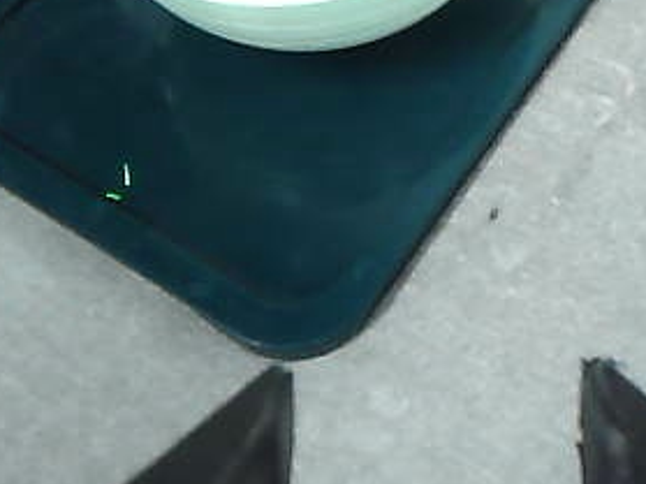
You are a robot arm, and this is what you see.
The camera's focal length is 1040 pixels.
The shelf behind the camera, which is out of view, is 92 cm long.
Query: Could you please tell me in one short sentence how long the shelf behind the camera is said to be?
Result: The shelf is said to be 92 cm long.
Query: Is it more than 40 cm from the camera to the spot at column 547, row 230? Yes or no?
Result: no
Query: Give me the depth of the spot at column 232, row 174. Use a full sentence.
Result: The photo places the spot at column 232, row 174 at a depth of 30.6 cm.
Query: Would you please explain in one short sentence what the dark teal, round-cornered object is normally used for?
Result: It looks like a tray, which is normally used for holding or carrying things.
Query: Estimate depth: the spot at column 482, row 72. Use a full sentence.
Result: Measured from the camera, the spot at column 482, row 72 is 30.6 cm away.
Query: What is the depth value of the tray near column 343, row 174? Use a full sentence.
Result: The camera is separated from the tray near column 343, row 174 by 30.0 cm.
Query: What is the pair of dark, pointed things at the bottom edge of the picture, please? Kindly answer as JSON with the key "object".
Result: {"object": "gripper fingers"}
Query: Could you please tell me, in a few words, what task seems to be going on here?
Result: Possibly reaching for tableware
